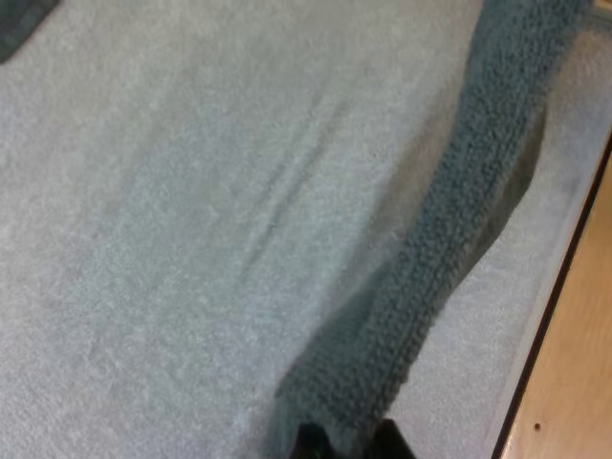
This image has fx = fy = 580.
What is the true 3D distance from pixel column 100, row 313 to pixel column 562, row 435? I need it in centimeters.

roughly 33.1 centimeters

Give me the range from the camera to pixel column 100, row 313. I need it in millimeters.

The depth is 429 millimeters.

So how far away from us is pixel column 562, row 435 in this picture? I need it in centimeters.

Looks like 38.5 centimeters.

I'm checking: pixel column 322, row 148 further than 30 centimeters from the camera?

yes

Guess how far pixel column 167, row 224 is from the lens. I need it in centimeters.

About 44.9 centimeters.

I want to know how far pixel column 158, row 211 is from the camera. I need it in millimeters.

It's about 453 millimeters away.

